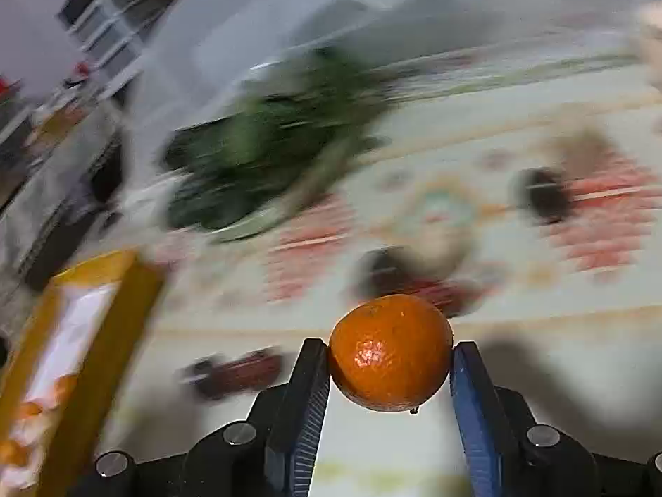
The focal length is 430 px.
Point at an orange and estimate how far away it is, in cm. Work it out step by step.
Location: (390, 350)
Opposite edges: (330, 353), (451, 353)
Apparent size = 451 - 330 = 121 px
Physical size ≈ 3.3 cm
Depth = focal length × physical size / apparent size = 430 × 3.3 / 121 = 11.7 cm
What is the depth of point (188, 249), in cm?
37.7
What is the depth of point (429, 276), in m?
0.21
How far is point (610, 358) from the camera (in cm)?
15.0
